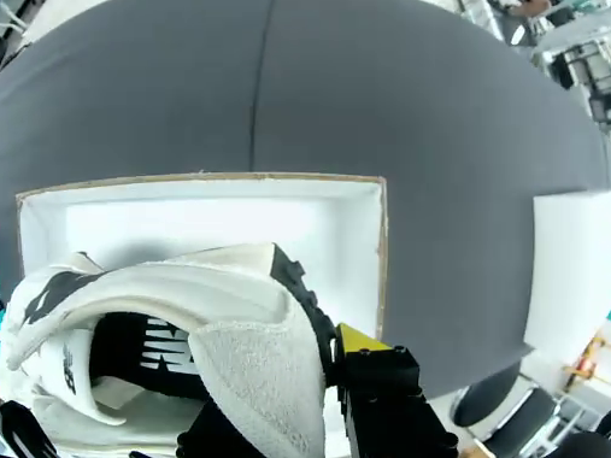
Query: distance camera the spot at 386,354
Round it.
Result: ~9 cm
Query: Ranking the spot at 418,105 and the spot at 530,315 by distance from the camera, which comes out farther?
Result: The spot at 530,315
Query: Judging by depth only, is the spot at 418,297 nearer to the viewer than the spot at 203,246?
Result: No
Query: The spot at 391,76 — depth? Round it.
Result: ~27 cm
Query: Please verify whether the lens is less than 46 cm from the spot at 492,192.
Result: Yes
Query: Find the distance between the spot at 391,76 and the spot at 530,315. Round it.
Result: ~51 cm
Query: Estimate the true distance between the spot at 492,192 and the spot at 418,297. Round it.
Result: ~20 cm
